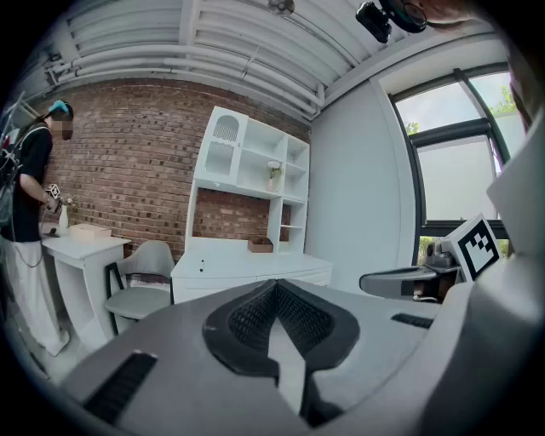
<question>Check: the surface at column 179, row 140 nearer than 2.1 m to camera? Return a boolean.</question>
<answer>True</answer>
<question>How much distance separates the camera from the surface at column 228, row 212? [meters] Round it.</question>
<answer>1.2</answer>
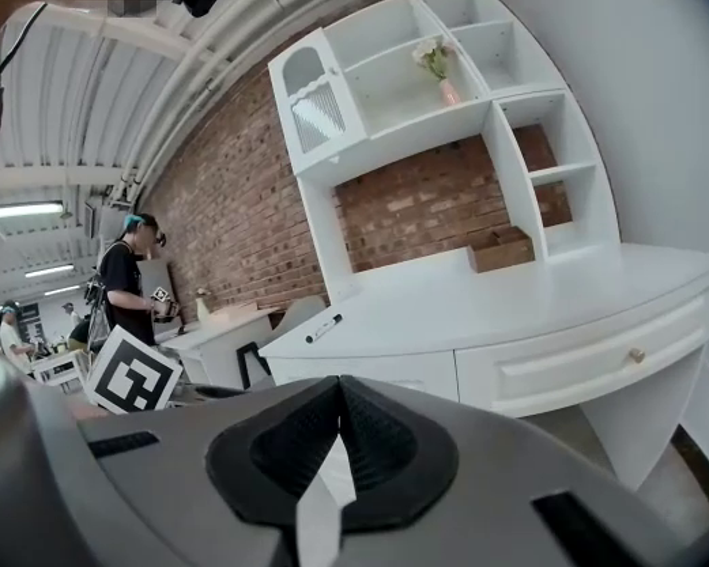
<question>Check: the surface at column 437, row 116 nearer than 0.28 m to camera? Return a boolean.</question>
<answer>False</answer>
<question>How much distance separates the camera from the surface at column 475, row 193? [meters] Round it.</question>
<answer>0.8</answer>
